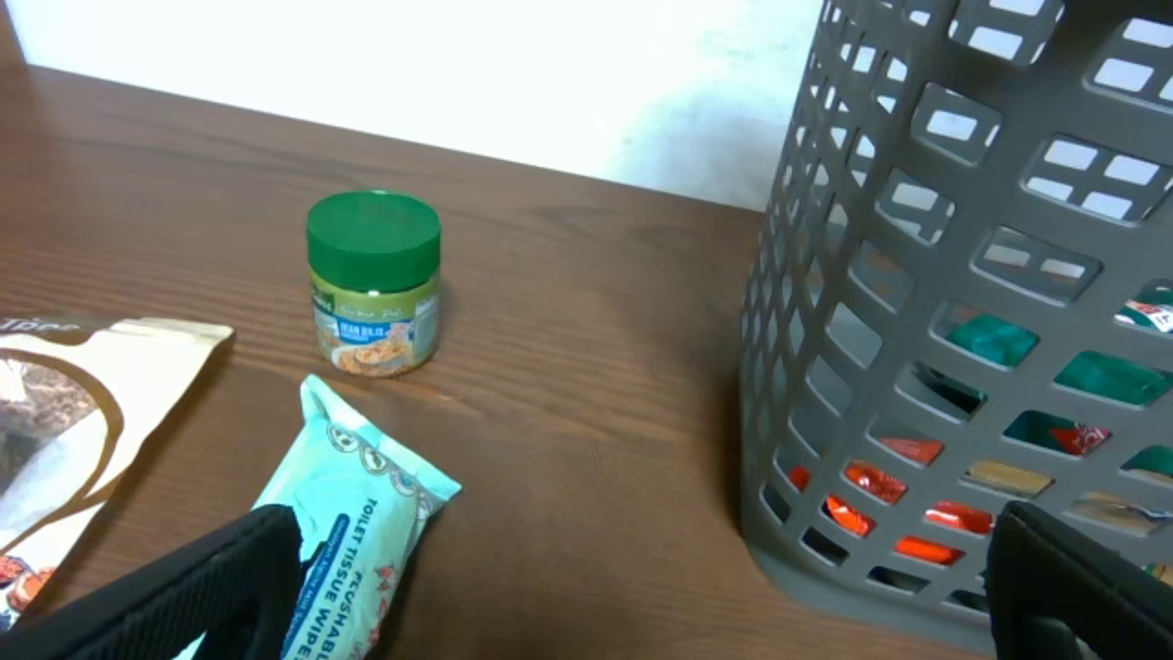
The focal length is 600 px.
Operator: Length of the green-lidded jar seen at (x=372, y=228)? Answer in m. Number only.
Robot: 0.100
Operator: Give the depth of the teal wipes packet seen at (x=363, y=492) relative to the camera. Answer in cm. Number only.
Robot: 22.4
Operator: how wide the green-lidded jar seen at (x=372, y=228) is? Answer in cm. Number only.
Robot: 6.1
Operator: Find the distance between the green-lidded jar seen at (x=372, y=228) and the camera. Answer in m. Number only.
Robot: 0.297
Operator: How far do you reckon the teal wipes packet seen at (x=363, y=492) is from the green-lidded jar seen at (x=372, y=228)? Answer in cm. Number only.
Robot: 13.6
